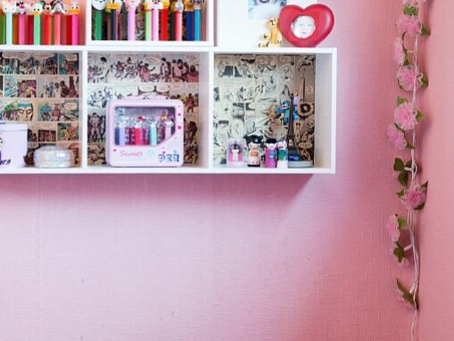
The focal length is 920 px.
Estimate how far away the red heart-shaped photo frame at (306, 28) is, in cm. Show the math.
Opposite edges: (277, 25), (334, 25)
Real span ~ 15.2 cm
Apparent span = 334 - 277 = 57 px
Depth = focal length * real span / apparent span = 920 * 15.2 / 57 = 245.3 cm
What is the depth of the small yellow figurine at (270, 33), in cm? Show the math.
Opposite edges: (272, 18), (272, 47)
Real span ~ 8.1 cm
Apparent span = 47 - 18 = 29 px
Depth = focal length * real span / apparent span = 920 * 8.1 / 29 = 257.0 cm
